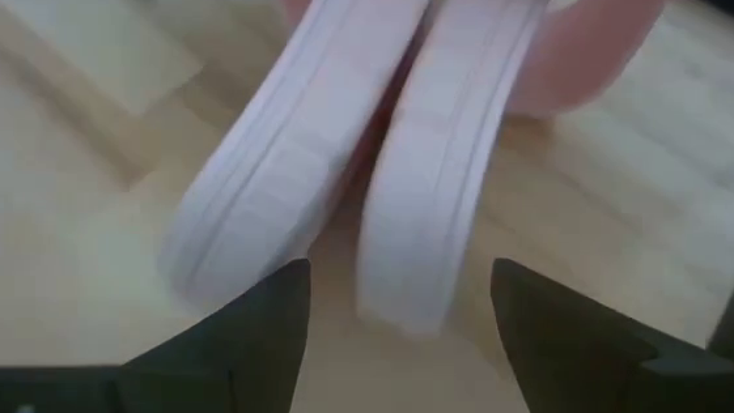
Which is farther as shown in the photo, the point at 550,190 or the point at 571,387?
the point at 550,190

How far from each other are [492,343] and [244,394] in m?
0.119

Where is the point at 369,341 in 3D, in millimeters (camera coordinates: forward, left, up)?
(154, -1, -49)

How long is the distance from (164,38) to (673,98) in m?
0.260

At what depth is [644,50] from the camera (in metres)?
0.234

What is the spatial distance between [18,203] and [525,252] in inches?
7.82

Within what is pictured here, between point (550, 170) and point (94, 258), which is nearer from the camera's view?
point (94, 258)

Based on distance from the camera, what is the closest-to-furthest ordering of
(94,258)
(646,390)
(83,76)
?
(646,390), (94,258), (83,76)

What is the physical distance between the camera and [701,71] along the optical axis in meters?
0.232

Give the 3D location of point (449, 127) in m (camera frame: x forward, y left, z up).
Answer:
(0.097, -0.019, 0.018)

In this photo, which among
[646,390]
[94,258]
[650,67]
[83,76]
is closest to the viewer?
[646,390]

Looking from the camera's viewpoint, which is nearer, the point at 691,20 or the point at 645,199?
the point at 645,199

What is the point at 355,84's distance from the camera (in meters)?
0.098

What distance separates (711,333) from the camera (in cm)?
17.0

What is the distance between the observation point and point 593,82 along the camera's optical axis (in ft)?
0.554

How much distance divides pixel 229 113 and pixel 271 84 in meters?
0.100

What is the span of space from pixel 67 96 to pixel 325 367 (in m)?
0.158

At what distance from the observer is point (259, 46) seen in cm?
20.4

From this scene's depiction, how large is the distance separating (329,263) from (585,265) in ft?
0.348

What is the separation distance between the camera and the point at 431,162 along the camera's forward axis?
9.5cm

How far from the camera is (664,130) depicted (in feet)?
0.696

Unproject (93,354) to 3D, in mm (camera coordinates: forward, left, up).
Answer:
(142, 91, -50)

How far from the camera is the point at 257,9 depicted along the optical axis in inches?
8.41
